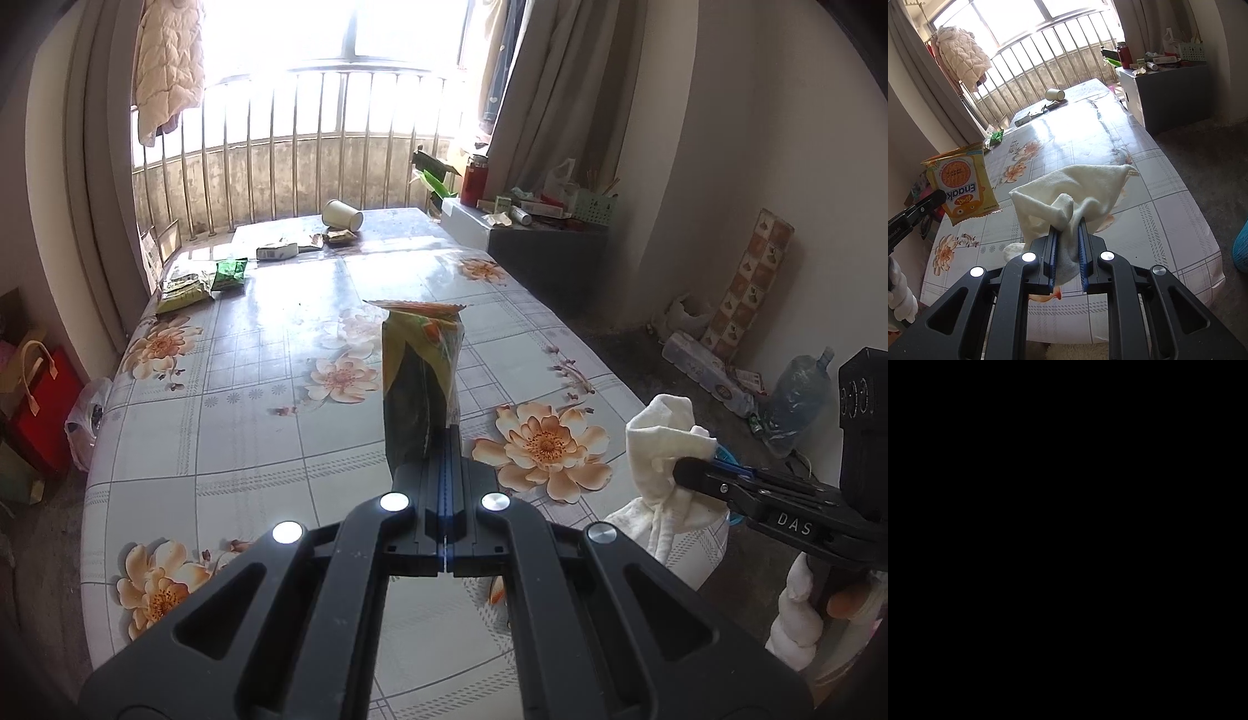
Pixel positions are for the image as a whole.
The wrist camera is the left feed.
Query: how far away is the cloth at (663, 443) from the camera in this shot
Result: 6.3 in
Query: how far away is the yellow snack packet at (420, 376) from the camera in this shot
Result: 4.3 in
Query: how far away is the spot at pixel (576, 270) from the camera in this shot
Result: 47.3 in
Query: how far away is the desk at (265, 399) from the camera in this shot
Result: 11.2 in
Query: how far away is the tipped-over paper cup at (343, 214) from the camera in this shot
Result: 28.3 in
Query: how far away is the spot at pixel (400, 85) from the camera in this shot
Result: 61.4 in
